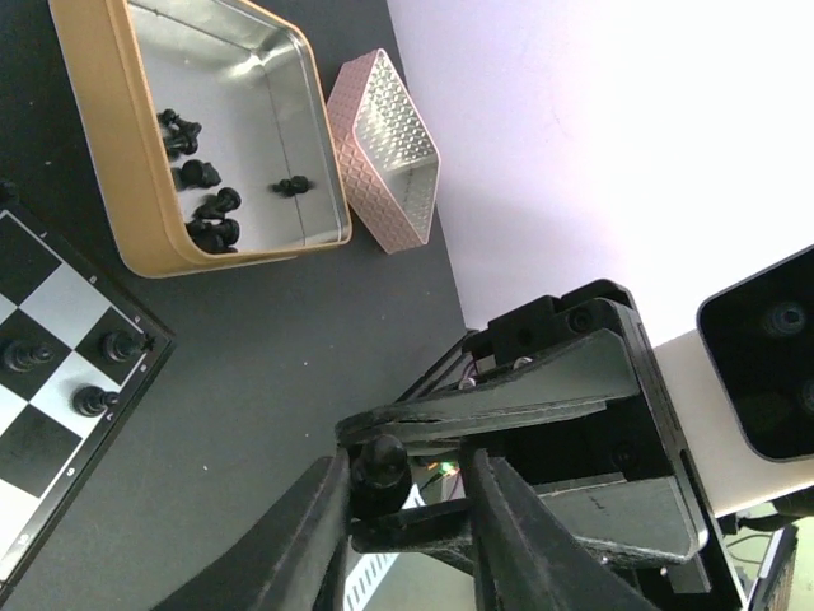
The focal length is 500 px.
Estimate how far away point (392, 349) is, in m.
0.582
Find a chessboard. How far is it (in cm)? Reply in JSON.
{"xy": [83, 350], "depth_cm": 25.2}
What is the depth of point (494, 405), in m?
0.109
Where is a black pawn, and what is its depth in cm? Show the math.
Location: (92, 400)
Opposite edges: (90, 417), (98, 388)
Apparent span = √((98 − 90)² + (417 − 388)²) = 30 px
Actual span ≈ 1.5 cm
Depth = focal length × actual span ÷ apparent span = 500 × 1.5 ÷ 30 = 25.0 cm
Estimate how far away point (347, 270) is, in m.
0.522
